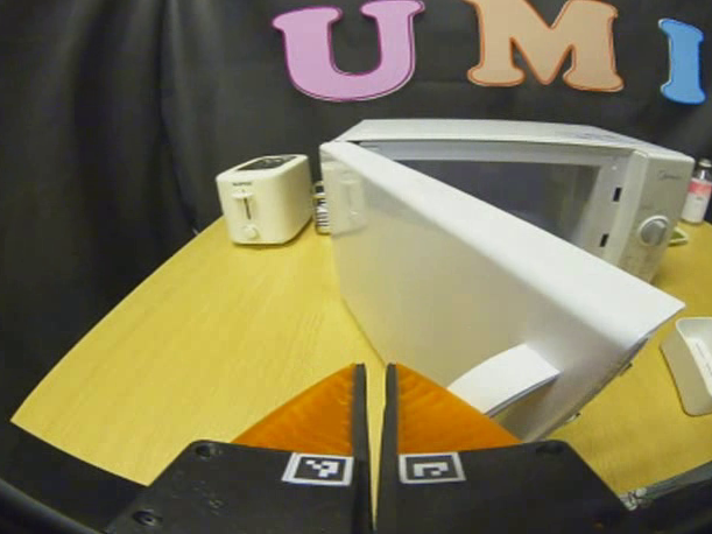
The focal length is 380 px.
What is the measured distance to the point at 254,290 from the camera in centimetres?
49.1

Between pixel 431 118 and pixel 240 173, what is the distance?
392 millimetres

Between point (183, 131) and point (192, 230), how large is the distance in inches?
11.52

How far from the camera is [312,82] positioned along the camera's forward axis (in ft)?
2.18

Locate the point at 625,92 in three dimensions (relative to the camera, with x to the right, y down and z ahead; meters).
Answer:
(0.569, -0.406, 0.549)

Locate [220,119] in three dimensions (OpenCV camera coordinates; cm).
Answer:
(-30.9, -36.5, 73.2)

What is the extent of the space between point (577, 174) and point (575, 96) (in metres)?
0.38

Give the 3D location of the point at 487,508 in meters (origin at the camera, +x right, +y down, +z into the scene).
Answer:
(0.026, 0.058, 0.058)

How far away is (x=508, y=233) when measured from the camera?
0.502ft

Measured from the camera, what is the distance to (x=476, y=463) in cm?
7.4

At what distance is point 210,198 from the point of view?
33.66 inches

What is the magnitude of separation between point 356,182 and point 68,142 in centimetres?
61.6

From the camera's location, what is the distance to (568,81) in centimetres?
56.8

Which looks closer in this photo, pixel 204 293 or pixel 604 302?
pixel 604 302

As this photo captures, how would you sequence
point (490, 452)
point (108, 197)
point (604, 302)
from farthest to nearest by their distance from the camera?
point (108, 197)
point (604, 302)
point (490, 452)

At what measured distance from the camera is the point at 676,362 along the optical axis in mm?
265

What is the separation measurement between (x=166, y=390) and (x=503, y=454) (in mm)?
344

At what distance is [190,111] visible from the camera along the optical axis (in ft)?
2.35

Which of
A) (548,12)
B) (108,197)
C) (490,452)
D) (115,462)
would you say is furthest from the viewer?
(108,197)

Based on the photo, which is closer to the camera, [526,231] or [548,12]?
[526,231]

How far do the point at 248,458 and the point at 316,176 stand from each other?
30.19 inches

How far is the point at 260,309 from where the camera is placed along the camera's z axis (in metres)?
0.45

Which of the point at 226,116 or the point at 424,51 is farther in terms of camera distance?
the point at 226,116
